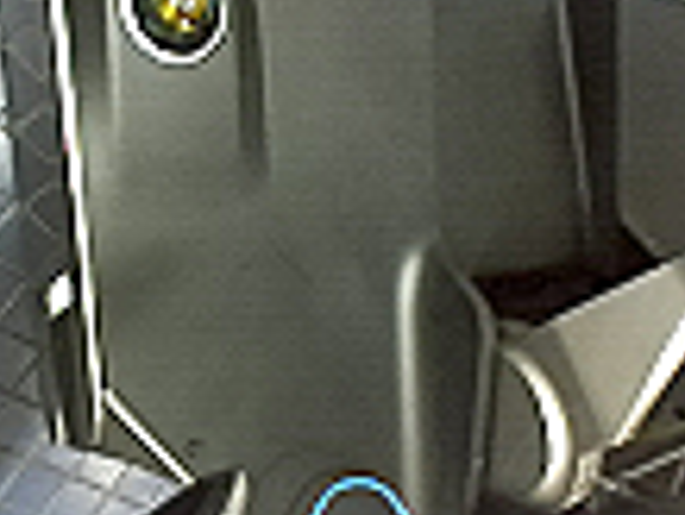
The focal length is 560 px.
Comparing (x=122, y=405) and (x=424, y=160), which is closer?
(x=122, y=405)

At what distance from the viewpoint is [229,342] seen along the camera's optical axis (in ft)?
1.01

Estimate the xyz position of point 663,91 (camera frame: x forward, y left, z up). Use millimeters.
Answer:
(501, -271, 141)

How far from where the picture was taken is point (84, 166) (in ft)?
0.89

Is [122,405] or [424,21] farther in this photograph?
[424,21]

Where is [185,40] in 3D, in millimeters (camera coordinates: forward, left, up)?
(286, 80, 110)

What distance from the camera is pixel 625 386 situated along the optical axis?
0.30 metres

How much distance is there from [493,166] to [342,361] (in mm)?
211

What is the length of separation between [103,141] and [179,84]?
1.92 inches

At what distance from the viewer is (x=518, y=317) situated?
0.40 meters

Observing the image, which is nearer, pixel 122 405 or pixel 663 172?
pixel 122 405

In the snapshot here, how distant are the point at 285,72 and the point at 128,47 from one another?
86 mm

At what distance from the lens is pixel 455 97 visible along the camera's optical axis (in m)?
0.44

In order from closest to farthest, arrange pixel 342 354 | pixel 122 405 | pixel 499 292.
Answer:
pixel 122 405
pixel 342 354
pixel 499 292

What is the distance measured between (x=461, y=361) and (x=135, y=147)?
8.99 inches

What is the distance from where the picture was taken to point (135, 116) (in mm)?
280

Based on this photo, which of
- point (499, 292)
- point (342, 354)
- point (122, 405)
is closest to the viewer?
point (122, 405)

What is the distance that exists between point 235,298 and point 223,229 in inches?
1.52

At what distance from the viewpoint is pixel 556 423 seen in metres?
0.33

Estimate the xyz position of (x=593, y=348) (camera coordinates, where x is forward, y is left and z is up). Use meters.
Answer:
(0.316, -0.137, -0.050)

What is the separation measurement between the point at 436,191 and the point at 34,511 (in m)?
0.53

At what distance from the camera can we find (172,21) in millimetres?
281

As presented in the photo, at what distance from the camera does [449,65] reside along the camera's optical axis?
1.431 feet
